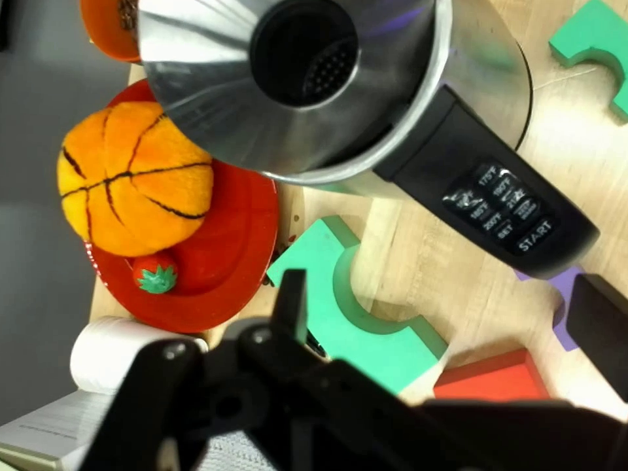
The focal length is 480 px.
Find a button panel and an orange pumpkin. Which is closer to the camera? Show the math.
Button panel: pixel (502, 203), depth ~ 19.0 cm
Orange pumpkin: pixel (135, 176), depth ~ 40.0 cm
Comparison: 19.0 < 40.0
Closer: button panel
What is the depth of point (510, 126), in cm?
30.8
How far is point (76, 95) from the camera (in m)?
1.850
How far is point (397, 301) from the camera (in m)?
0.422
